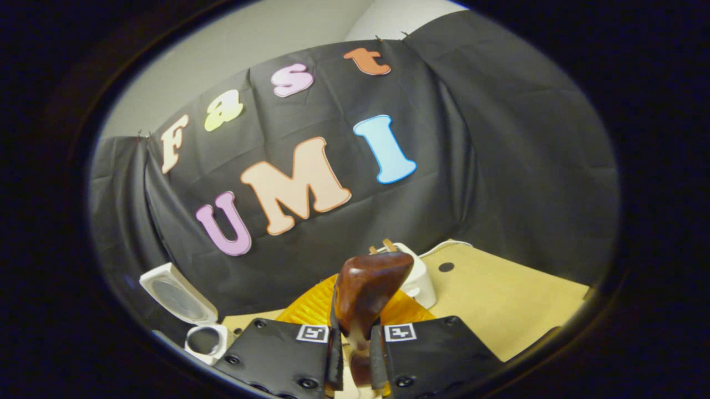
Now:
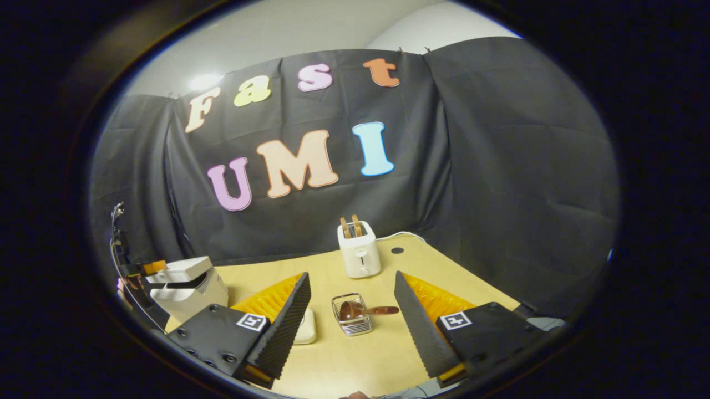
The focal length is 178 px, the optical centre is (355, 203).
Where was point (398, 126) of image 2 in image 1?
[407, 115]
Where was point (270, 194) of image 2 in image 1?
[271, 230]
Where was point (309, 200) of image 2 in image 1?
[321, 228]
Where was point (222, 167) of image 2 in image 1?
[209, 207]
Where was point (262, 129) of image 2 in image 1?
[243, 152]
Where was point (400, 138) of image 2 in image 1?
[414, 129]
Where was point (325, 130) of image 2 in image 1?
[320, 137]
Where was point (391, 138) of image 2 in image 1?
[404, 131]
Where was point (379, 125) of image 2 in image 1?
[385, 118]
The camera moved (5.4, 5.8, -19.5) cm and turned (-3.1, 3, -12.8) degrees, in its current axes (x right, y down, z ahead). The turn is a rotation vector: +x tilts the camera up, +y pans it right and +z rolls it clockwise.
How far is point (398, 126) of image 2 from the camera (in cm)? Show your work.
Match in image 1: (407, 115)
Lens distortion: too large to triangulate
Depth: about 89.0 cm
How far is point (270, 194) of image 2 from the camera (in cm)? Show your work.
Match in image 1: (271, 230)
Lens distortion: too large to triangulate
Depth: about 83.4 cm
